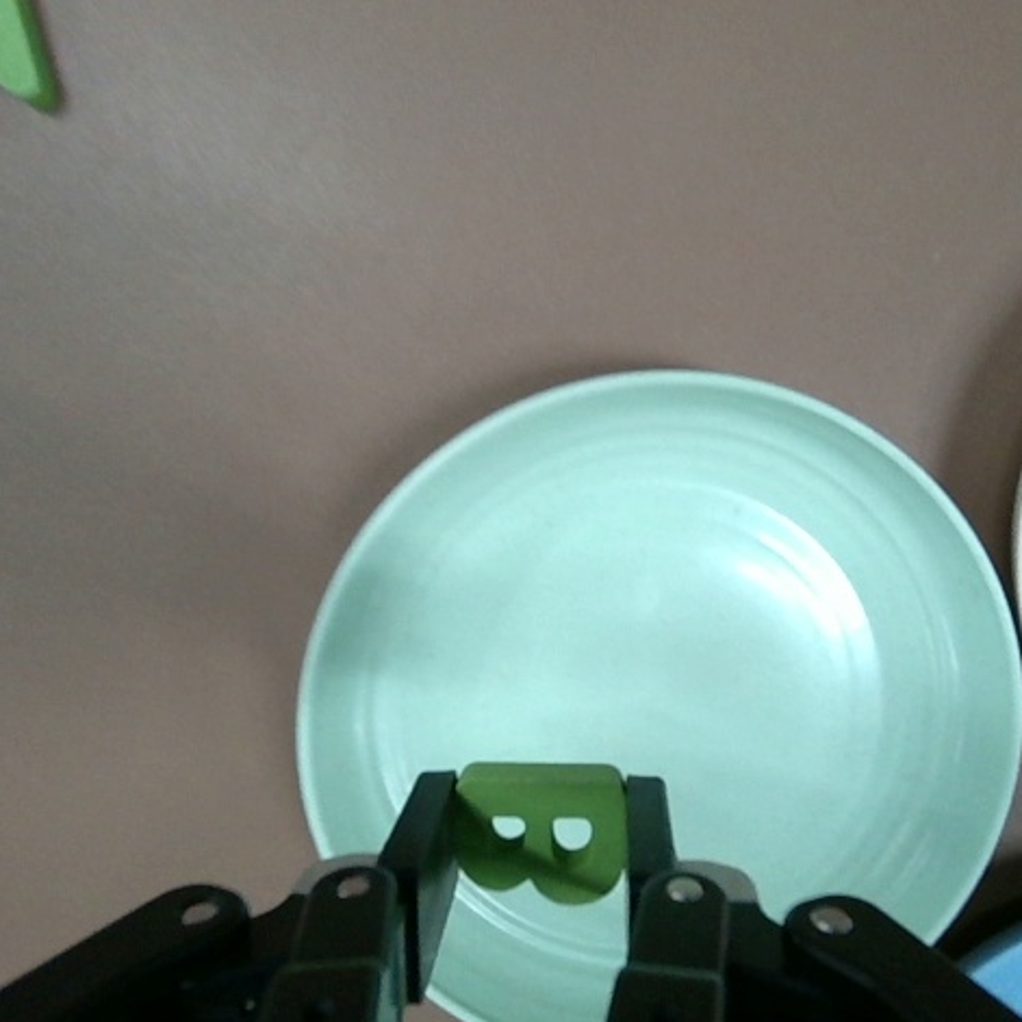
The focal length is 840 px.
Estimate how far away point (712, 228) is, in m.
0.235
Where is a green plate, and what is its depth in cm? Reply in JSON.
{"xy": [760, 565], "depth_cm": 24.4}
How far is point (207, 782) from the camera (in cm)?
24.8
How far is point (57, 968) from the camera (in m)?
0.098
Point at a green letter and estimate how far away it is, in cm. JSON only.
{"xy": [537, 829], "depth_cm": 14.8}
